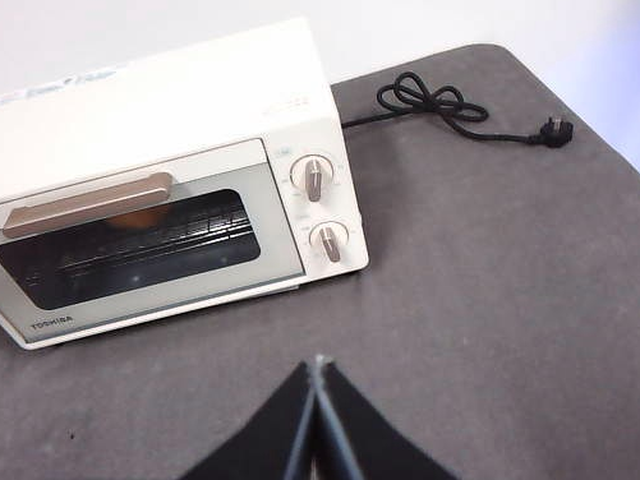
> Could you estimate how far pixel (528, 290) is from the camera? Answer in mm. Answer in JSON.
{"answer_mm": 547}
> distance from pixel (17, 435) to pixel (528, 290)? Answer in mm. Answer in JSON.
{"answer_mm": 500}
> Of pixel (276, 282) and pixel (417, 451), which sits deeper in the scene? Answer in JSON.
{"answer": "pixel (276, 282)"}
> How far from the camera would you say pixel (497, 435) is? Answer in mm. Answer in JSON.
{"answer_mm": 447}
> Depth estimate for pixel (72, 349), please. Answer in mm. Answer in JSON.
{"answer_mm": 605}
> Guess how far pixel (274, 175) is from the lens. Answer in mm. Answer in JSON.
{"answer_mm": 491}
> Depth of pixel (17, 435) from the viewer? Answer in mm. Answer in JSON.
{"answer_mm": 535}
